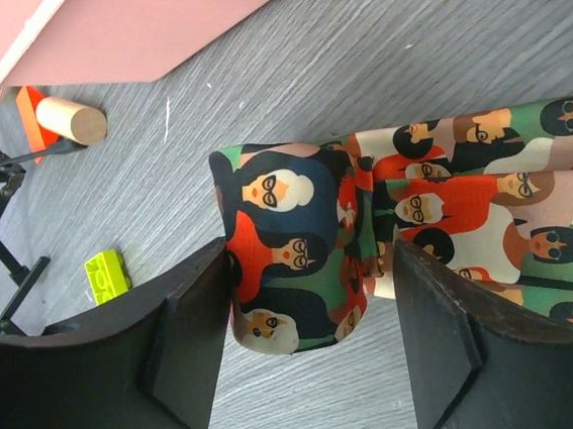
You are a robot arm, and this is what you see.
For alignment with the wooden block at (x=41, y=137), would you move the gripper left or right? Answer: From what I can see, left.
What's the remaining forward stroke to the small roll? Answer: 126 millimetres from the fingertips.
how far forward must the claw go to be level with the wooden block at (x=41, y=137) Answer: About 151 millimetres.
How far sideways must you move the gripper to be aligned with the small roll? Answer: It comes to 151 millimetres to the left.
